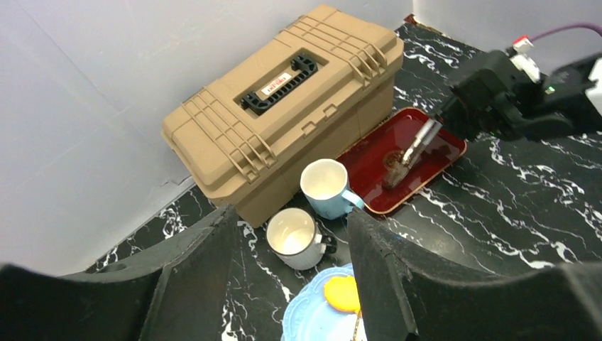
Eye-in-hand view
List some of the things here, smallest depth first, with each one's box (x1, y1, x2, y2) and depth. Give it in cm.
yellow object: [324, 276, 361, 314], 32.4 cm
light blue plate: [282, 264, 356, 341], 32.5 cm
tan plastic toolbox: [162, 6, 403, 227], 48.5 cm
white mug: [266, 208, 336, 270], 52.0 cm
light blue mug: [300, 158, 365, 220], 53.6 cm
red tray: [337, 108, 467, 215], 65.3 cm

